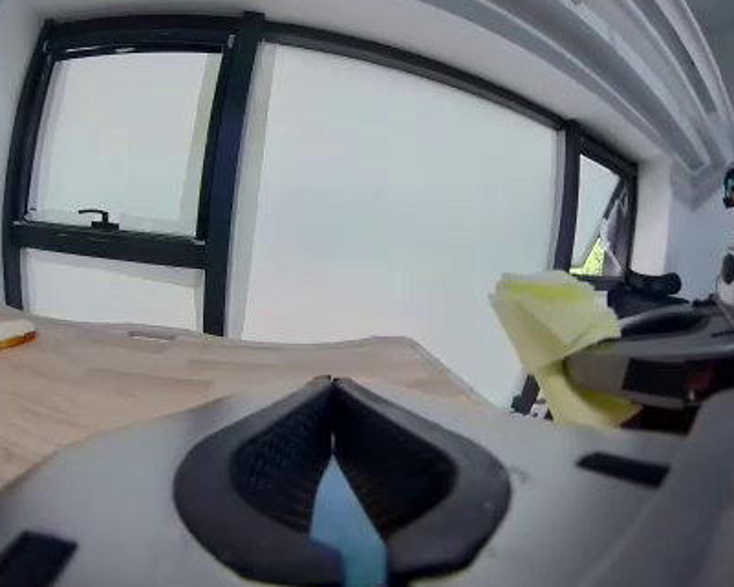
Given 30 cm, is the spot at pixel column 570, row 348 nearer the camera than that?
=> Yes
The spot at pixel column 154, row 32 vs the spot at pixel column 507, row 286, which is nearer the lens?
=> spot at pixel column 507, row 286
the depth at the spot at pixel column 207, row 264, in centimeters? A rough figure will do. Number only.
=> 82
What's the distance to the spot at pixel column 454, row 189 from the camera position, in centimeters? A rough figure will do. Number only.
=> 114
